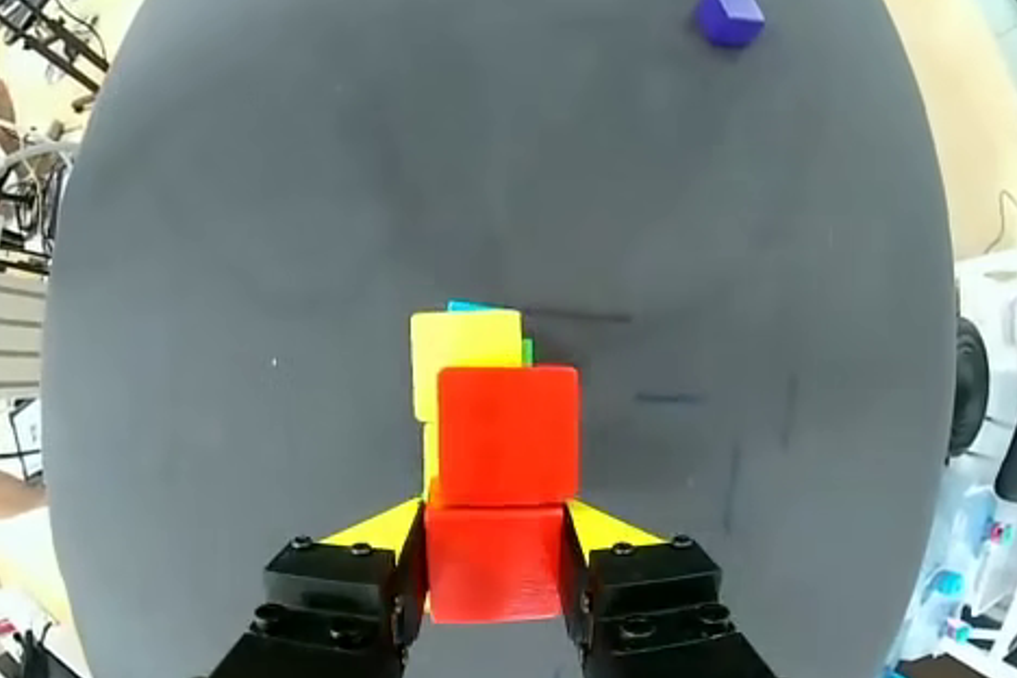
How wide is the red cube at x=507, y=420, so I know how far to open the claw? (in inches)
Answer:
I'd say 1.2 inches.
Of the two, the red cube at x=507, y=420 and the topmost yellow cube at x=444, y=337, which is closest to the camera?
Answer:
The red cube.
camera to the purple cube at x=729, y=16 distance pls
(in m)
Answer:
Around 0.198 metres.
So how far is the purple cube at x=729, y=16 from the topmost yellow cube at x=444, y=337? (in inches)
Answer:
It comes to 9.9 inches.
